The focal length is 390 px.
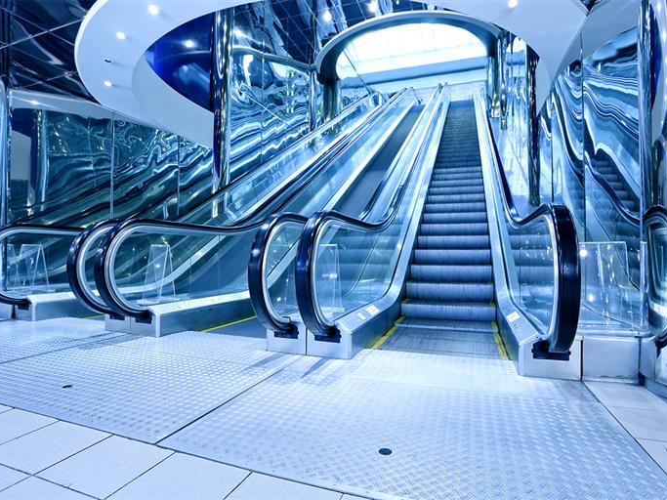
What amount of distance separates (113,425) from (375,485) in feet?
4.82

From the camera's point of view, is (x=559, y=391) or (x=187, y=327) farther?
(x=187, y=327)

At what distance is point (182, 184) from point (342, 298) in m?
8.06

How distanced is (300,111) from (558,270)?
1243 centimetres

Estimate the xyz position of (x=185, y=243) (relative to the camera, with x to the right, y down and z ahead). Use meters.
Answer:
(-1.94, -0.08, 5.16)

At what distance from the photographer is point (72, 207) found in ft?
26.2

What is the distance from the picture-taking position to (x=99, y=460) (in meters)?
1.79

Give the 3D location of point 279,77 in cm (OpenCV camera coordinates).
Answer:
(-165, -530, 1214)

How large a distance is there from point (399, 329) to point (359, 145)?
303 inches

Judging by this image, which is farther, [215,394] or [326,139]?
[326,139]

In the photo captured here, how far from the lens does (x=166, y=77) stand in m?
11.0

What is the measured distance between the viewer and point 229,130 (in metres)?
9.78

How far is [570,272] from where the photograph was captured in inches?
98.8

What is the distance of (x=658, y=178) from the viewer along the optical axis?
262 cm

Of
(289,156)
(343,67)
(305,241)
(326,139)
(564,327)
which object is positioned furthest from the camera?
(343,67)

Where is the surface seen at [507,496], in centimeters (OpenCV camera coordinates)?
(67, 95, 152)

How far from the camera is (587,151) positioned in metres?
5.00

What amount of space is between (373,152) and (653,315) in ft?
29.0

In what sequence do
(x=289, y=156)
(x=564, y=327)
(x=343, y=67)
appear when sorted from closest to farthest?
(x=564, y=327) < (x=289, y=156) < (x=343, y=67)

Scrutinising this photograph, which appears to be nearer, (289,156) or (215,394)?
(215,394)

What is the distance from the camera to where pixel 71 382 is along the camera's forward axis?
9.30 ft

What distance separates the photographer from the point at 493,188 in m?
7.11

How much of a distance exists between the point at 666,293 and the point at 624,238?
199cm
